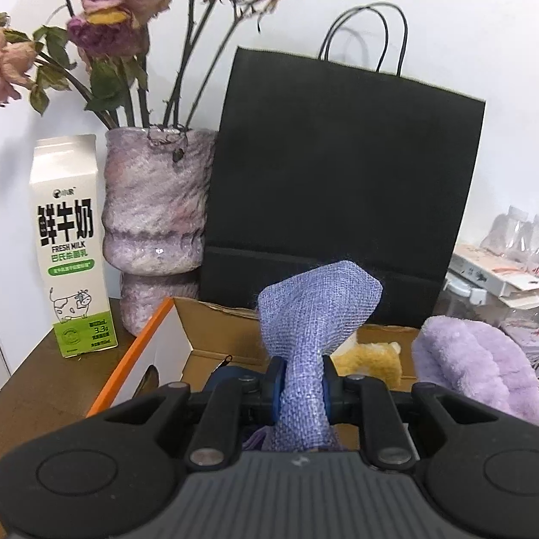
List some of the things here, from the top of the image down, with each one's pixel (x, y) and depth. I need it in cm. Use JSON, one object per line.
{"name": "black paper bag", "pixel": [316, 162], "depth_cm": 27.9}
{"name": "milk carton", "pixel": [68, 227], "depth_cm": 24.0}
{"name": "clear plastic bottle", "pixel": [503, 234], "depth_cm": 41.7}
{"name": "clear plastic bottle", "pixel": [520, 253], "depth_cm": 42.2}
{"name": "cardboard box", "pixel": [185, 339], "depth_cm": 32.8}
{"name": "yellow plush toy", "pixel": [381, 361], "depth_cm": 29.6}

